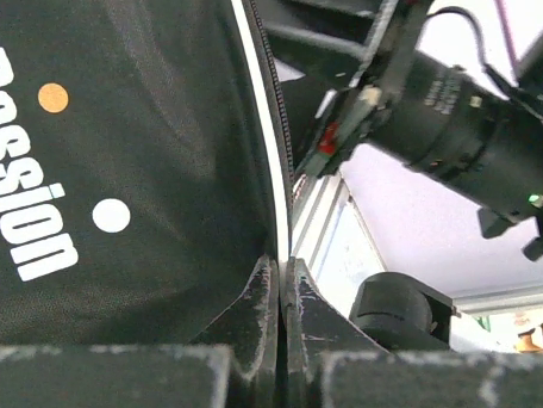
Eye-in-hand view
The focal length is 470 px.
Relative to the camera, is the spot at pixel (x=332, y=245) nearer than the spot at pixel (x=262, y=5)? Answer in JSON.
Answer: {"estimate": false}
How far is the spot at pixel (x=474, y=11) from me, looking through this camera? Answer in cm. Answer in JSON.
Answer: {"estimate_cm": 48.8}
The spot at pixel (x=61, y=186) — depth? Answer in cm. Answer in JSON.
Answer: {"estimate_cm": 16.9}
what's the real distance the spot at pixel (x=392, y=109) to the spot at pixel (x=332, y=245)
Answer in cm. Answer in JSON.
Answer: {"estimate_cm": 37.6}
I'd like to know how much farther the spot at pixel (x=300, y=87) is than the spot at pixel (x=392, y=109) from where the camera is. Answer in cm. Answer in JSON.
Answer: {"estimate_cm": 6.7}
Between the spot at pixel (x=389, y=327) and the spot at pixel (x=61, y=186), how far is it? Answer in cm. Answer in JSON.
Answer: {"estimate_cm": 22.9}
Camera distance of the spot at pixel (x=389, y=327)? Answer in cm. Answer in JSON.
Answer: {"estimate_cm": 31.1}
